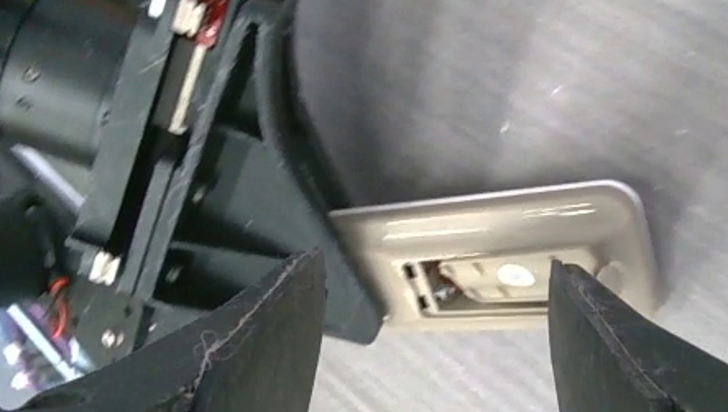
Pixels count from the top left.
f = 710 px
**Question:** Compute the norm of the vector from pixel [115, 219] to pixel [59, 376]. Report lengths in centimeters. A rough figure will do.
**Answer:** 30

**Question:** How far off is pixel [206, 342] from whoever took this picture, in centimeters? A rough figure will do.
**Answer:** 10

**Question:** Of pixel [651, 209] and pixel [59, 376], which sits deeper in the scene?
**Answer:** pixel [59, 376]

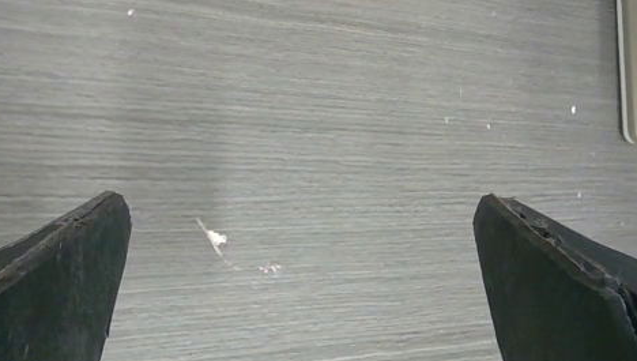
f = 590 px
**Question:** Compute the norm of the vector from pixel [595, 138] to pixel [629, 175]. Report lengths in centimeters. A rough figure will do.
**Answer:** 5

**Question:** How far off is pixel [595, 138] from whoever took this picture, in centimeters? A rough figure will do.
**Answer:** 44

**Question:** Of pixel [27, 181] and pixel [629, 175], which sits deeper in the scene?
**Answer:** pixel [629, 175]

